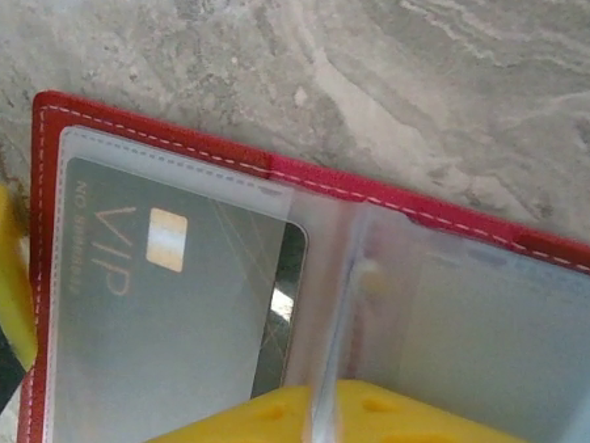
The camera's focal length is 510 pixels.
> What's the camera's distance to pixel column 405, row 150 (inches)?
3.3 inches
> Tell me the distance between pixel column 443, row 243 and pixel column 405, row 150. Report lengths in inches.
0.7 inches
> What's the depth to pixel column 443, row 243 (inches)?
3.3 inches
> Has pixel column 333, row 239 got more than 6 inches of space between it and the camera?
nope
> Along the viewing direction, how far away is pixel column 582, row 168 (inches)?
2.9 inches
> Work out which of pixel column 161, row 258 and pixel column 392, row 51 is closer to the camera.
pixel column 392, row 51
